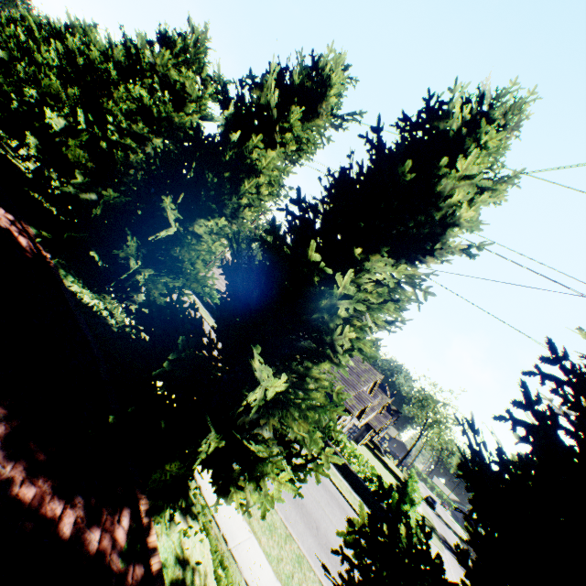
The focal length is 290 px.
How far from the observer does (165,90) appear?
39.1 feet

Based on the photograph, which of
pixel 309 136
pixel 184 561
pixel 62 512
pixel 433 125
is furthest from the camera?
pixel 309 136

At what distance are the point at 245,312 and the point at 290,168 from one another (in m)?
5.63

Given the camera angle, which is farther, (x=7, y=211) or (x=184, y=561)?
(x=7, y=211)

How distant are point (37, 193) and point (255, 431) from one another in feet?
40.1

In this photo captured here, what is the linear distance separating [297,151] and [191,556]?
1009 centimetres

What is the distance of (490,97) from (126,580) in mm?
10724

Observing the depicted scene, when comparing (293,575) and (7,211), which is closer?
(7,211)

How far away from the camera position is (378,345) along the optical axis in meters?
6.15

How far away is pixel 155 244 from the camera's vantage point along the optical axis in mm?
8875

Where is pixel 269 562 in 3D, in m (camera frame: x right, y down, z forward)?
(-0.54, 6.19, 6.73)

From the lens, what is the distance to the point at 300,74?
8953 millimetres

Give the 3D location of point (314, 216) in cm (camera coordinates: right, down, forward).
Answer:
(46, -165, 632)

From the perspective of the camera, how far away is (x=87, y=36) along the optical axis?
92.8 feet

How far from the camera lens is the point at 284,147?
9.26 m

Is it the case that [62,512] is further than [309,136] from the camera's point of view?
No

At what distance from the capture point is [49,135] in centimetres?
1355

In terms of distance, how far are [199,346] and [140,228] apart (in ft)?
17.7

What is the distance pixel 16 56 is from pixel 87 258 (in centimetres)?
3990

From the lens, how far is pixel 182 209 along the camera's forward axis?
29.1ft

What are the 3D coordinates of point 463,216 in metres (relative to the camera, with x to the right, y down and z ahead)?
(2.86, -1.28, 4.91)

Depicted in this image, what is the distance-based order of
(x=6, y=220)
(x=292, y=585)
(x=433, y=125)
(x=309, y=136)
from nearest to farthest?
(x=433, y=125), (x=6, y=220), (x=292, y=585), (x=309, y=136)

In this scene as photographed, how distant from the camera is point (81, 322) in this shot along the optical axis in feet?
18.9
